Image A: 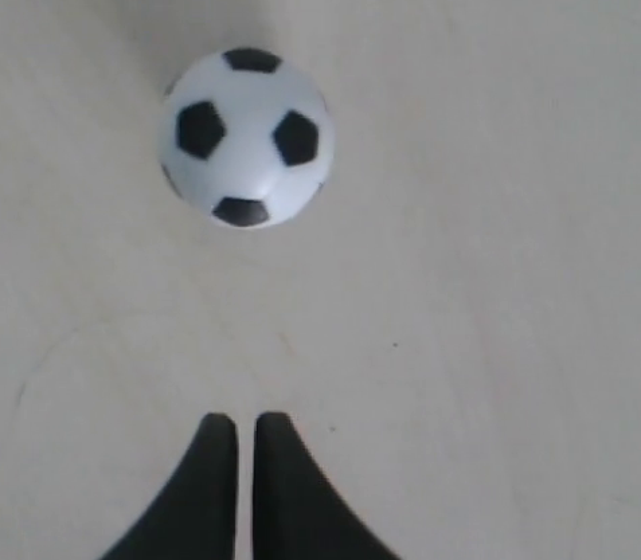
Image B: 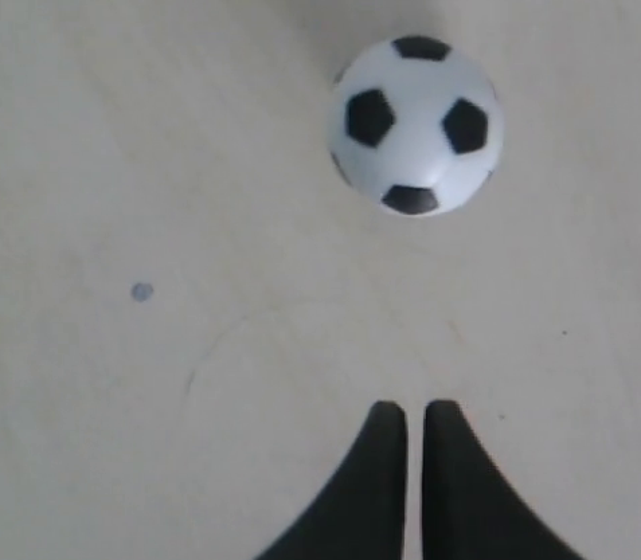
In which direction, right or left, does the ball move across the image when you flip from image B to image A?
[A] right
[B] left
[B] left
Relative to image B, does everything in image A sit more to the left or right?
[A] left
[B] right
[A] left
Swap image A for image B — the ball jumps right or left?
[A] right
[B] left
[A] right
